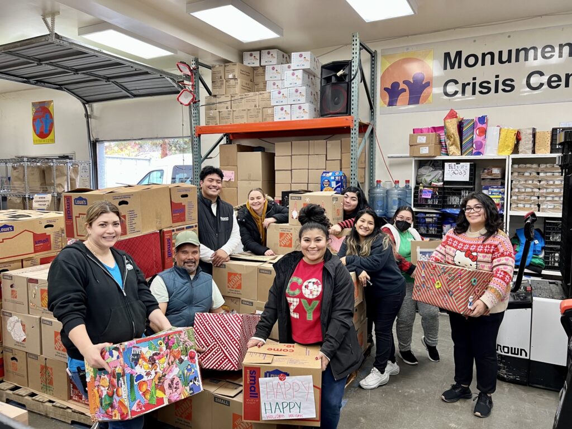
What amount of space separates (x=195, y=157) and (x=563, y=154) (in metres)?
4.56

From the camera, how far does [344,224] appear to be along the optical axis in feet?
11.5

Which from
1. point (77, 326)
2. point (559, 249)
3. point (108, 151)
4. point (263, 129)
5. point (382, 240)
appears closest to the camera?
point (77, 326)

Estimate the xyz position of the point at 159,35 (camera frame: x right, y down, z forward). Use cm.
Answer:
(-149, -211, 487)

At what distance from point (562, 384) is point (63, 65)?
22.0ft

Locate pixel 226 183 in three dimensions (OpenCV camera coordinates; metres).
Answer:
(-0.85, -0.44, 5.89)

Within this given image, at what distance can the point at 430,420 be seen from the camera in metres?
2.66

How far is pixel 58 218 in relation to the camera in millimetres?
3436

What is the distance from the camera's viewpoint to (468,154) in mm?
4734

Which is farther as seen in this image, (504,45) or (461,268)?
(504,45)

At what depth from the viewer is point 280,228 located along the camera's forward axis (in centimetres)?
353

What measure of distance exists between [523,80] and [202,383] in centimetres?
483

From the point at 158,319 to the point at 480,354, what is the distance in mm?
2009

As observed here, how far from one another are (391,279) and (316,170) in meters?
2.59

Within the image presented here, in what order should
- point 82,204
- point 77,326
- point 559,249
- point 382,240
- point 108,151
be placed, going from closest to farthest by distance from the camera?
point 77,326 < point 82,204 < point 382,240 < point 559,249 < point 108,151

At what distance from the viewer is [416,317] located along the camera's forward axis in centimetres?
465

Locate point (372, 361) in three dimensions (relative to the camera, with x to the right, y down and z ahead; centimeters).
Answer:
(73, 125, 351)

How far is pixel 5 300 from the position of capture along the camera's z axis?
9.80 ft

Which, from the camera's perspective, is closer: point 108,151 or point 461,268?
point 461,268

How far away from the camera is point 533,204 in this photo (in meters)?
4.51

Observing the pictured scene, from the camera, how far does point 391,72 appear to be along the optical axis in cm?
560

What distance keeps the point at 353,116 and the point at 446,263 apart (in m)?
2.55
